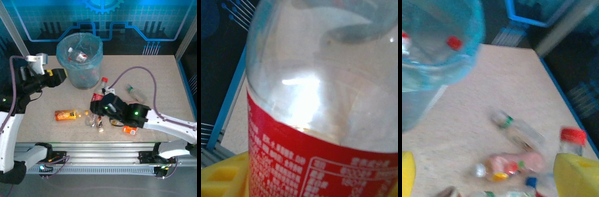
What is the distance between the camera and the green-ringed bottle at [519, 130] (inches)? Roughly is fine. 25 in
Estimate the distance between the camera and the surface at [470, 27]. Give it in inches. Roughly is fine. 14 in
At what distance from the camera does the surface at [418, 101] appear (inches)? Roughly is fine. 14 in
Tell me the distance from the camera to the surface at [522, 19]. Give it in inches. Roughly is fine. 32 in
